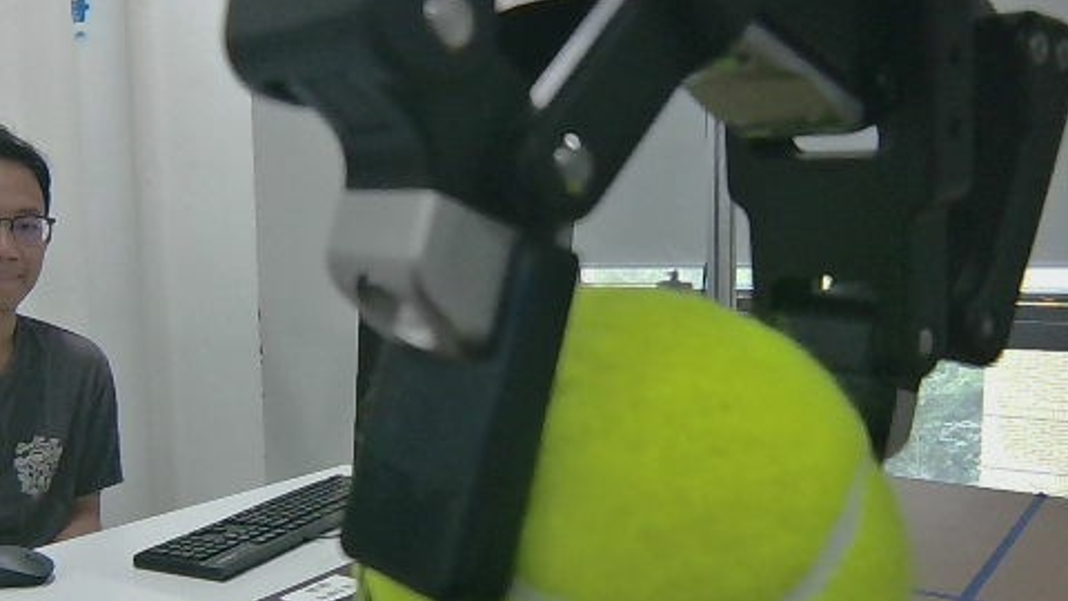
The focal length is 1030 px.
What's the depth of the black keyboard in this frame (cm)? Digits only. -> 134.1
